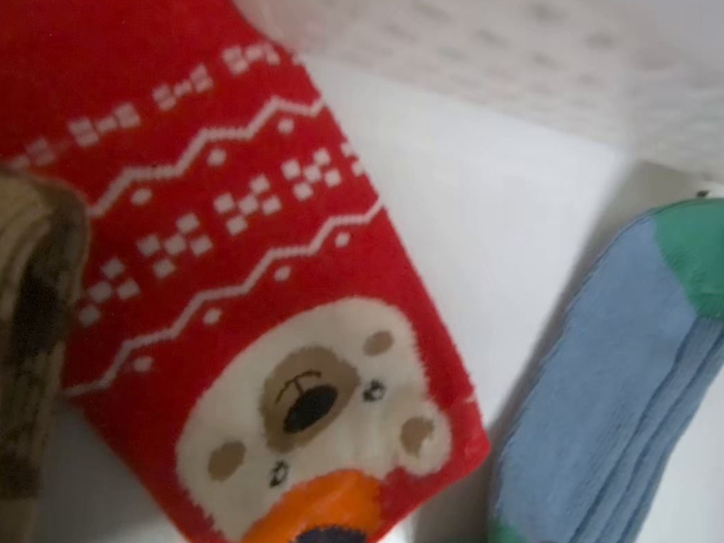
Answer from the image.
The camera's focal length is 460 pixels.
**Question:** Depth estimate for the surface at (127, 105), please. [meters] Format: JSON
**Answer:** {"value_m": 0.108}

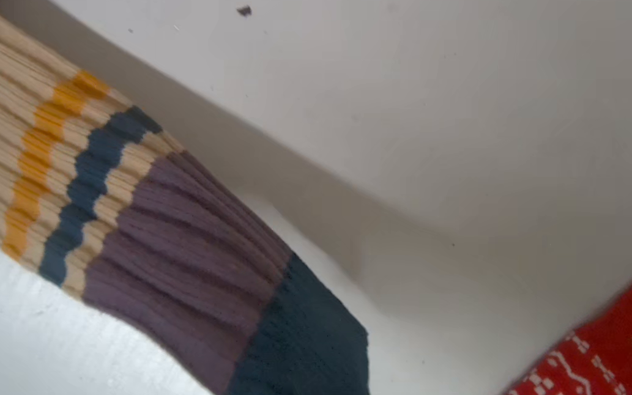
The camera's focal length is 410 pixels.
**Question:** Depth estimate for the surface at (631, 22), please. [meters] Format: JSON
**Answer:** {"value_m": 0.208}

